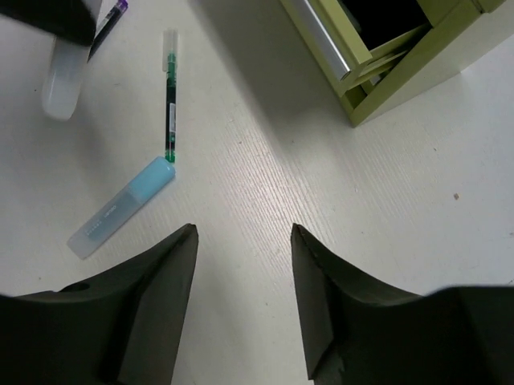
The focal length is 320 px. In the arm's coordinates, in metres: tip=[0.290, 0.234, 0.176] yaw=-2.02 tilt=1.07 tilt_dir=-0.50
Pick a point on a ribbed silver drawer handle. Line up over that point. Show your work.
Ribbed silver drawer handle: at (338, 64)
Spot straight below the gripper: (234, 243)
Offset right in the picture ≈ 0.059 m
Offset up in the picture ≈ 0.108 m
Picture right, in the arm's axes = (cos(yaw), sin(yaw)) = (cos(-2.02), sin(-2.02)) = (-0.434, -0.901)
Picture up, in the arm's axes = (-sin(yaw), cos(yaw)) = (0.901, -0.434)
Move = offset right × picture right + offset up × picture up = 0.059 × (-0.434, -0.901) + 0.108 × (0.901, -0.434) = (0.072, -0.100) m
Goal = tip + move = (0.290, 0.234) + (0.072, -0.100) = (0.362, 0.134) m
Length of the move = √(0.072² + (-0.100)²) = 0.123 m
Lined up before the move (within 0.02 m)? 0.123 ≥ 0.02, so no
